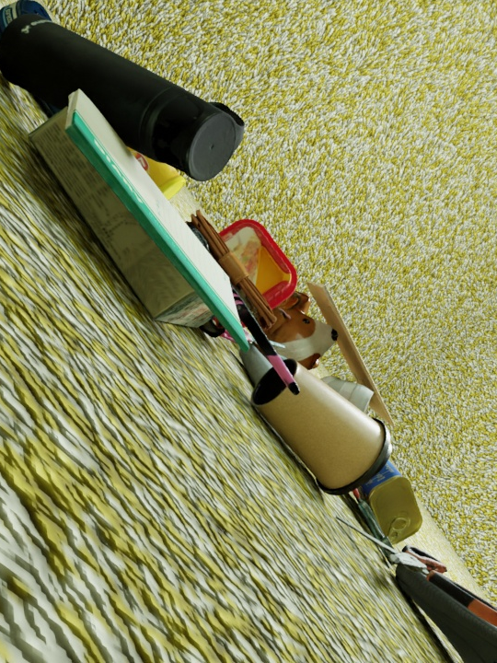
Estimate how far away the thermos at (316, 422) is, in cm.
84.0
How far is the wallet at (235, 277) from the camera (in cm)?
84.1
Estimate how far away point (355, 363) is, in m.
1.16
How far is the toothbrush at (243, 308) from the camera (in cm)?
77.5
